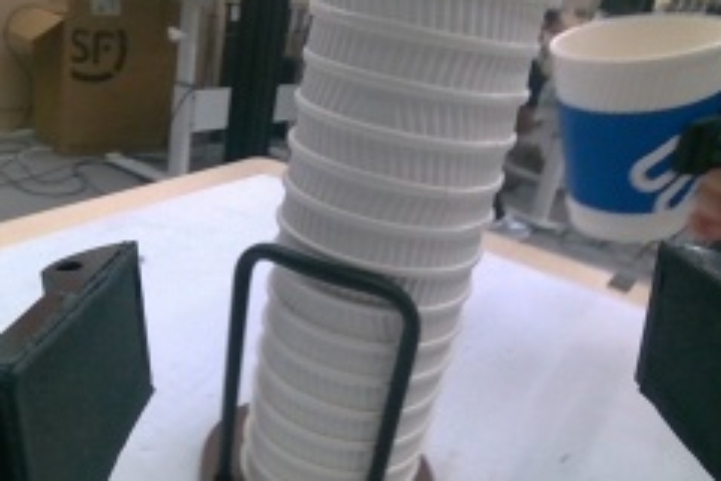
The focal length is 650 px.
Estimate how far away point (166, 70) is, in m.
2.620
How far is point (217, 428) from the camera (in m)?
0.309
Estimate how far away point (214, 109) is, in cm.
233.9
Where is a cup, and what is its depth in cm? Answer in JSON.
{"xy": [638, 64], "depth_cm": 27.3}
